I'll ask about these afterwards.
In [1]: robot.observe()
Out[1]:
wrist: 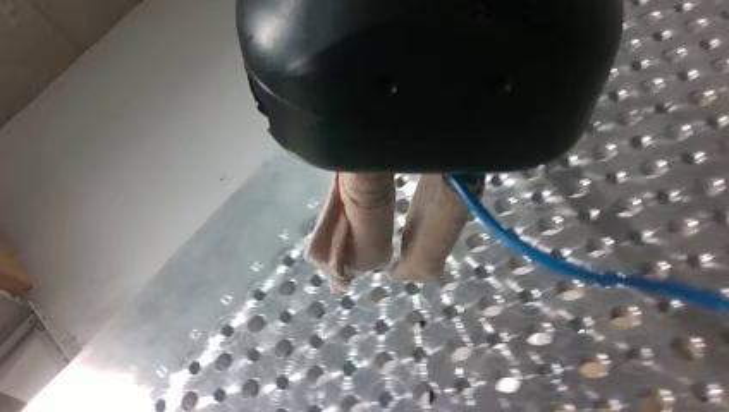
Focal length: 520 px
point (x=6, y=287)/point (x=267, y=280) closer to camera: Point (x=267, y=280)
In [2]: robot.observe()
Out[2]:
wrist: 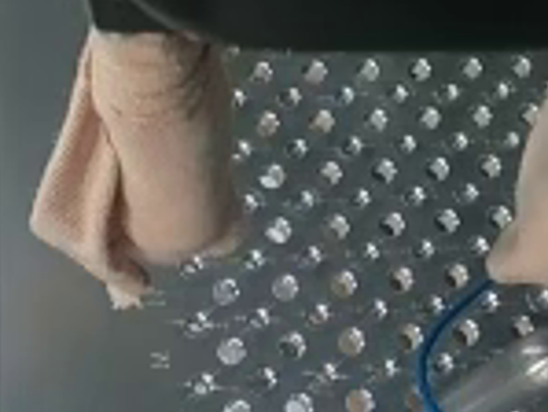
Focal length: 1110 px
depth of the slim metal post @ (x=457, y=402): 9.8 in
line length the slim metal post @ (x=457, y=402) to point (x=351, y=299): 5.0 in
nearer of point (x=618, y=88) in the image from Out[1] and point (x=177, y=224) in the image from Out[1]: Point (x=618, y=88) in the image from Out[1]
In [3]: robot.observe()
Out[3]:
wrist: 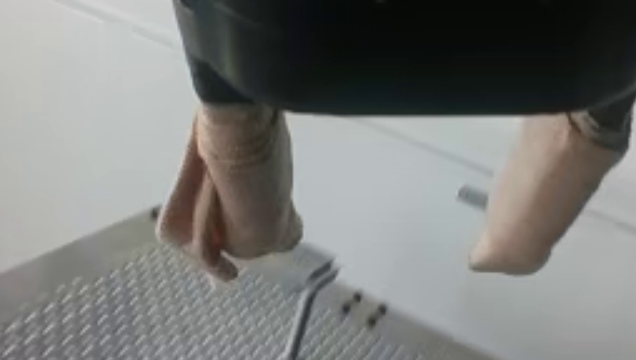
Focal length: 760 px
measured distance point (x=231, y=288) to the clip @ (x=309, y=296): 5.6 in
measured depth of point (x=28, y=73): 60.9 in
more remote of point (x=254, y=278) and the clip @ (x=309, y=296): Point (x=254, y=278)
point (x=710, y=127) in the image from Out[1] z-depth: 8.1 in
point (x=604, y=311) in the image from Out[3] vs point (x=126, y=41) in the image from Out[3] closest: Point (x=604, y=311) in the image from Out[3]
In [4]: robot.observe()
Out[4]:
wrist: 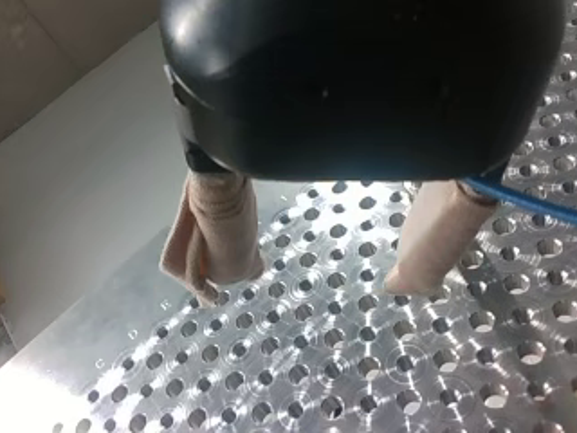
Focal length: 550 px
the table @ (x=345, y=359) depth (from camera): 8.3 in
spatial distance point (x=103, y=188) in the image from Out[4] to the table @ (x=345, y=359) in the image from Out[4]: 62.0 in
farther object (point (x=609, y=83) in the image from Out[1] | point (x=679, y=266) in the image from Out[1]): Point (x=609, y=83) in the image from Out[1]
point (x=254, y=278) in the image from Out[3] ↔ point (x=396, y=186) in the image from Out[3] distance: 20.3 in
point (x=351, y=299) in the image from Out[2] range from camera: 14.7 in
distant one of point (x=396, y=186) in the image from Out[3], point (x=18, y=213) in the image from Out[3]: Point (x=18, y=213) in the image from Out[3]
